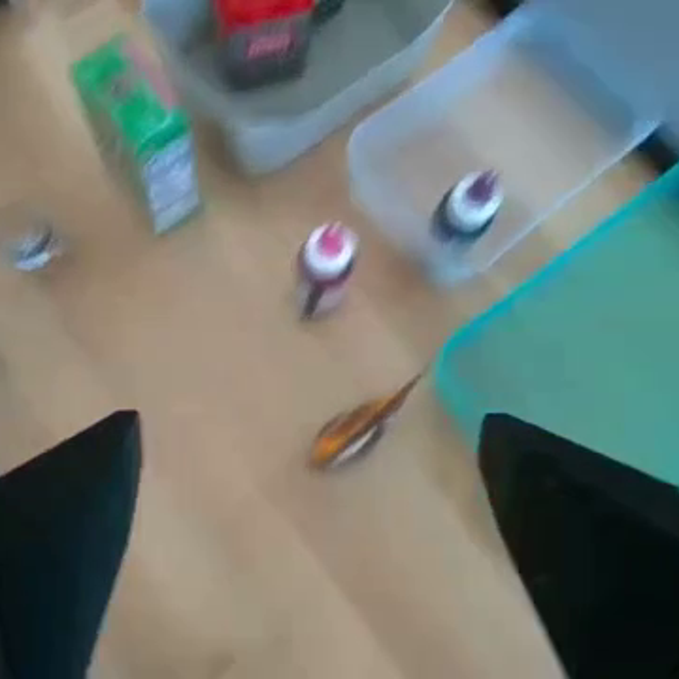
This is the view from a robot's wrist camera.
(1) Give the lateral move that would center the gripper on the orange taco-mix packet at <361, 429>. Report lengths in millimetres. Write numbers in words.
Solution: Right fifty-two millimetres.
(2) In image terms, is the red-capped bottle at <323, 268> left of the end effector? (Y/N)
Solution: N.
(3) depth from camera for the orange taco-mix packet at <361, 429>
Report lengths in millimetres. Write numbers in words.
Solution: Three hundred seventy-nine millimetres.
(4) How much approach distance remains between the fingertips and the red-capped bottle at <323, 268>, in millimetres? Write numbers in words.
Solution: Two hundred fifty-one millimetres.
